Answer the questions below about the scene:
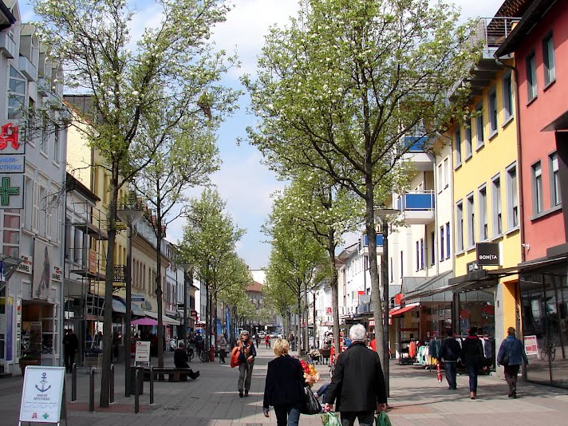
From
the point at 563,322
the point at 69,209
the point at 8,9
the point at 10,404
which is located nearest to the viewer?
the point at 10,404

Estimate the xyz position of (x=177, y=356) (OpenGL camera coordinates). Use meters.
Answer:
(-3.65, -4.94, -27.26)

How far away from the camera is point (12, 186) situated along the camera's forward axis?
2223 cm

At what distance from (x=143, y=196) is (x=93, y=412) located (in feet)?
49.6

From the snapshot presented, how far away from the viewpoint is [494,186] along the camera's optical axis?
89.9ft

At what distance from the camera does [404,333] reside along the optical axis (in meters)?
45.7

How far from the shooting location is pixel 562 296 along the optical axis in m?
21.0

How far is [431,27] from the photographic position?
17946 mm

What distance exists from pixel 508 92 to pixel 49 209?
684 inches

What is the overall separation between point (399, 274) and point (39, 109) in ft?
116

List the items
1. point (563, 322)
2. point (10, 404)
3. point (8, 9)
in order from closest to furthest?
point (10, 404)
point (563, 322)
point (8, 9)

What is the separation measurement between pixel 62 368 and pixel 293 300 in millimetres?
57823

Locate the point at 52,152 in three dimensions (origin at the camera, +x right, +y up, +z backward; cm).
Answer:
(-963, 251, -3279)

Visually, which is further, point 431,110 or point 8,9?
point 8,9

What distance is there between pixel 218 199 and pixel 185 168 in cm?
2269

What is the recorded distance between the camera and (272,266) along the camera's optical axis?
58.0 m

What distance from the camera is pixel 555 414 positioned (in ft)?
51.2

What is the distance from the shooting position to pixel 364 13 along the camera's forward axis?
17469 mm

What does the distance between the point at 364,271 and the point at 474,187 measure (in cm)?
3398

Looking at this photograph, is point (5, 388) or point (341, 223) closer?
point (5, 388)

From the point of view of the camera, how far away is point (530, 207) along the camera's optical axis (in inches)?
925

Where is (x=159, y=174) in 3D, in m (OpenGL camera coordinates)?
(-4.41, 1.38, -28.22)

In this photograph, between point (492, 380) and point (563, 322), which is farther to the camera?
point (492, 380)
